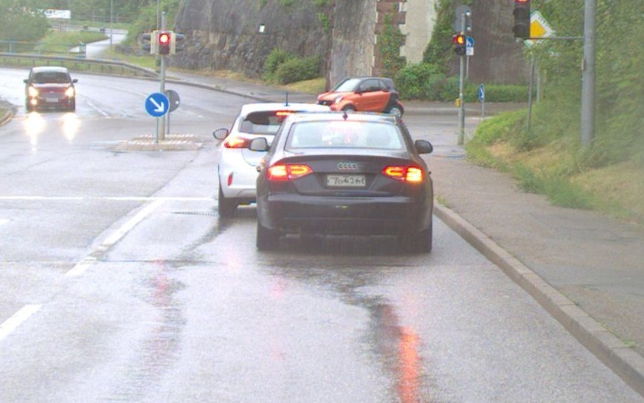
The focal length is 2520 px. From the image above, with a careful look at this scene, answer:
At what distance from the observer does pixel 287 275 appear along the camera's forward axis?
2189cm

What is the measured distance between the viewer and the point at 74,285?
20.6 m

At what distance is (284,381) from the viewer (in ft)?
46.7

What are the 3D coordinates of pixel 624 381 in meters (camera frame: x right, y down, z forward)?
(1.72, 1.02, 14.35)

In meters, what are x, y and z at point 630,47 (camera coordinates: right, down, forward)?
(5.32, -2.63, 43.46)

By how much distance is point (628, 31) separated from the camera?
4395cm

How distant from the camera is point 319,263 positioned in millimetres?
24646

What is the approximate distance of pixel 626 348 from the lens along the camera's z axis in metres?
15.2

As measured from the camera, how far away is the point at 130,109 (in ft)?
197

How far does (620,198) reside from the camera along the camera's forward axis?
3354 centimetres

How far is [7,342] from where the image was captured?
53.0ft
